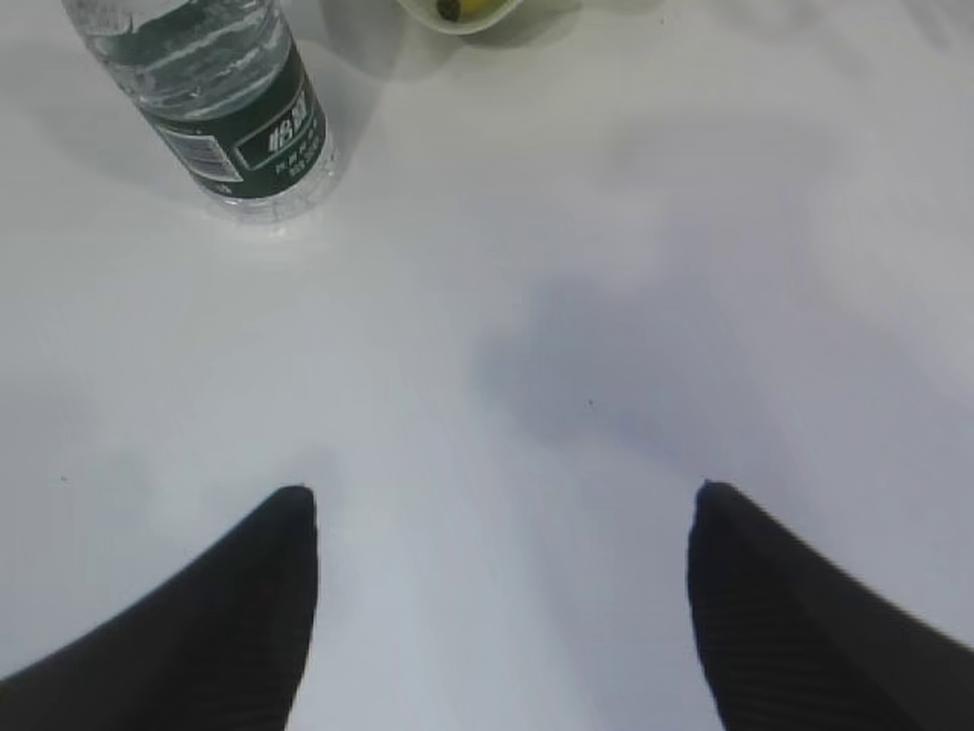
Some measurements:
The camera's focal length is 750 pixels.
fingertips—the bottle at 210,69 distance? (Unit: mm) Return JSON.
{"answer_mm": 179}

